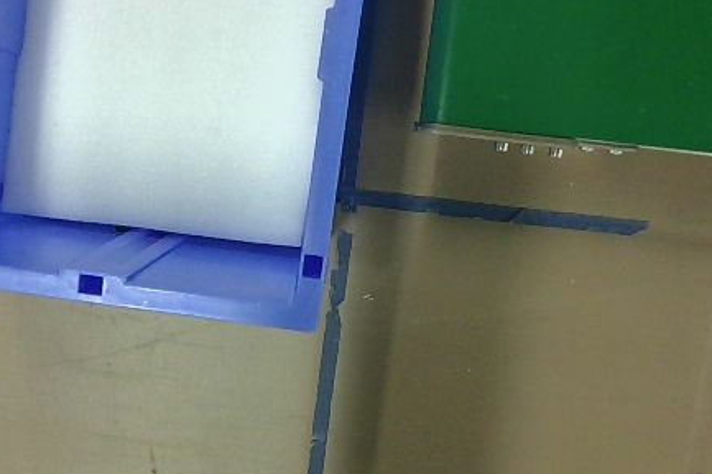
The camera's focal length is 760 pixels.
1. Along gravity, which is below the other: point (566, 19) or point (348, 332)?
Point (348, 332).
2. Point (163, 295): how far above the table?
About 5.4 in.
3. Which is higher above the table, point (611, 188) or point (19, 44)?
Point (19, 44).
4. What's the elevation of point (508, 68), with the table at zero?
About 2.7 in.
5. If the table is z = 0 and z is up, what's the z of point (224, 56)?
About 1.2 in.
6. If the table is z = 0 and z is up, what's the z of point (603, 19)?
About 2.7 in.
